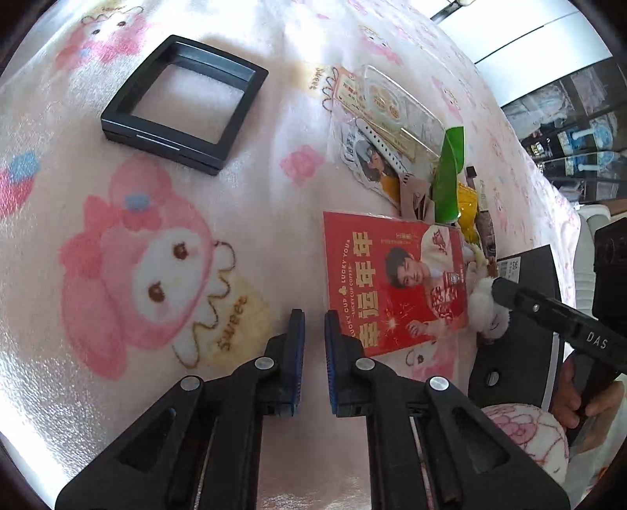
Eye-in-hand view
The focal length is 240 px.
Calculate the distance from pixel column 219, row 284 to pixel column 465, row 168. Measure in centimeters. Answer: 33.2 centimetres
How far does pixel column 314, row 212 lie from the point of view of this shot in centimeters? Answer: 13.3 centimetres
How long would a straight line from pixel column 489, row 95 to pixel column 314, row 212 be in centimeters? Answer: 108.2 centimetres
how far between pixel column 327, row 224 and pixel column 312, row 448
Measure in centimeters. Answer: 13.3 centimetres
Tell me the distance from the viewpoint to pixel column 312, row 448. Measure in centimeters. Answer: 10.8 centimetres
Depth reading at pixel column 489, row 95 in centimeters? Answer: 61.3 centimetres
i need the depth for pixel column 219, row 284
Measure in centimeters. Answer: 9.8 centimetres
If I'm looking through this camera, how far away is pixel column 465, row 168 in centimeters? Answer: 26.8 centimetres
